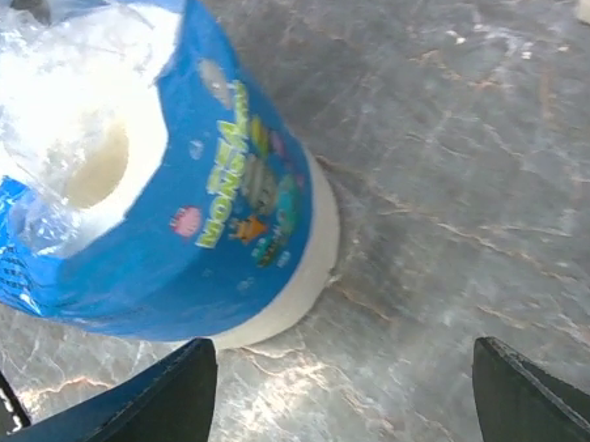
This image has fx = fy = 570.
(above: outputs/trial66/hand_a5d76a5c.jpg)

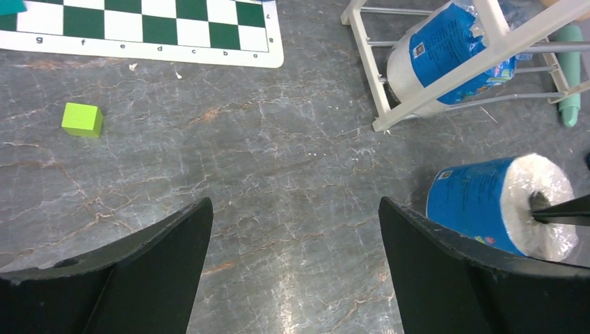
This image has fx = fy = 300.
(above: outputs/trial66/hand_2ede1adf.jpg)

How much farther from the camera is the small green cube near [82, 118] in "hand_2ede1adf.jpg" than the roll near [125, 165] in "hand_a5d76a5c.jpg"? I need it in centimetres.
13.3
